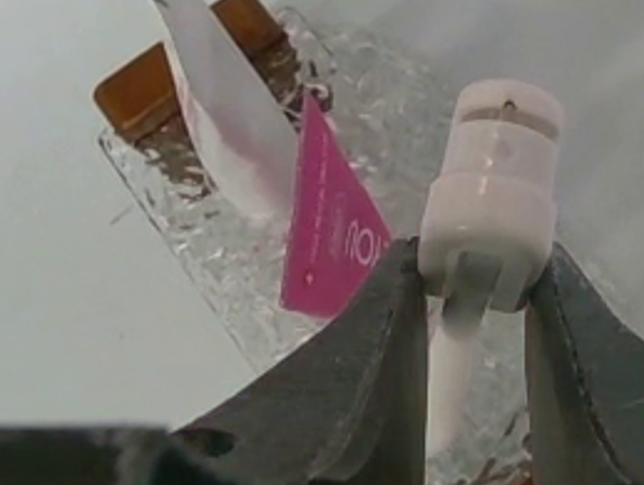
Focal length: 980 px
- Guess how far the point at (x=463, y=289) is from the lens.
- about 11.8 centimeters
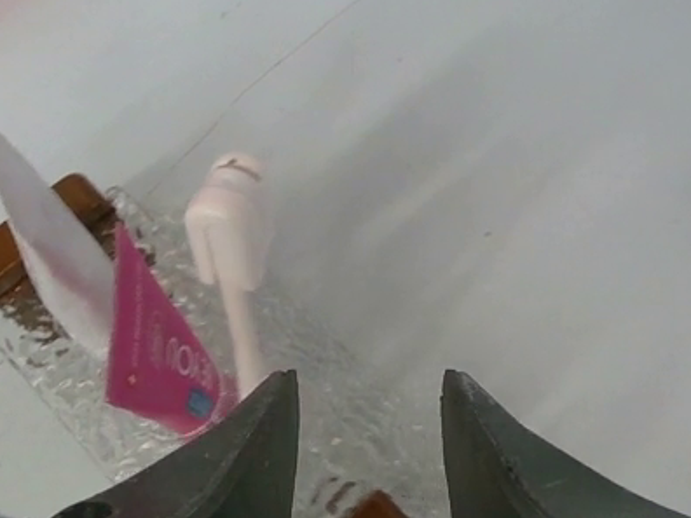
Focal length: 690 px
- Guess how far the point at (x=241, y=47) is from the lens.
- about 40.4 centimeters
